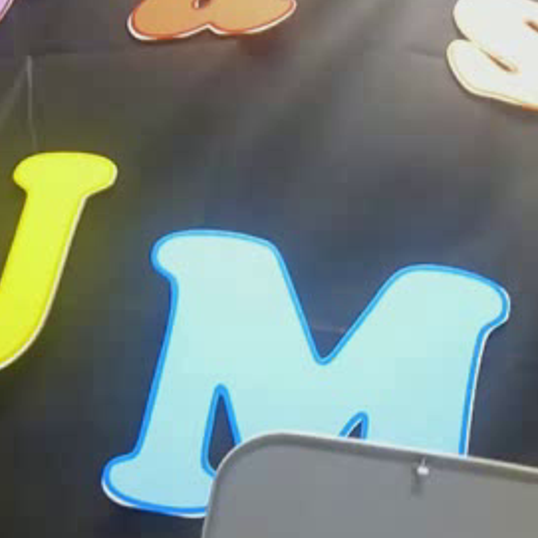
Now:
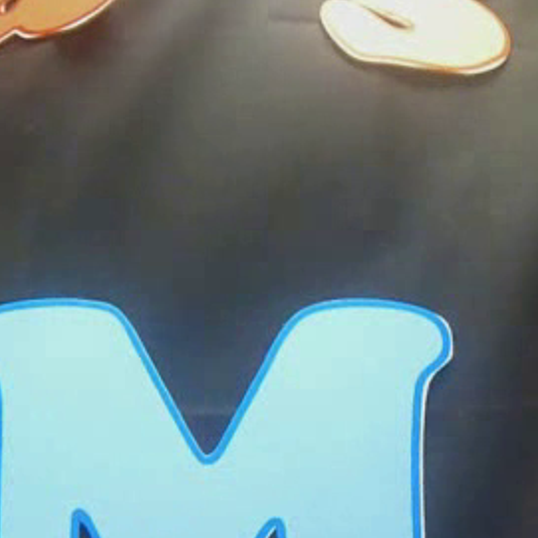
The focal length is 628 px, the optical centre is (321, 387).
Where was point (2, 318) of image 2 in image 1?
[188, 240]
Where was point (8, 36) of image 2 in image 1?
[202, 29]
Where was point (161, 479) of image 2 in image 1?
[286, 371]
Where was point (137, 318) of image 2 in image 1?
[287, 255]
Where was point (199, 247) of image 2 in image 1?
[339, 214]
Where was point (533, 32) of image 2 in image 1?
out of view
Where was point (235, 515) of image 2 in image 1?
[334, 405]
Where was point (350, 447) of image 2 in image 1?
[424, 370]
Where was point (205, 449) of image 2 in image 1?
[321, 355]
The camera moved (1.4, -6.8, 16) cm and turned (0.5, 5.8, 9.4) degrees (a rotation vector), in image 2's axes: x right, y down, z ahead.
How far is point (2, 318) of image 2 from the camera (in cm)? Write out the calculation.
In image 1: (188, 240)
Lens distortion: too large to triangulate
Depth by eye ≈ 40.7 cm
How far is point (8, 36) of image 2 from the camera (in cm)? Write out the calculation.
In image 1: (202, 29)
Lens distortion: too large to triangulate
Depth by eye ≈ 45.0 cm
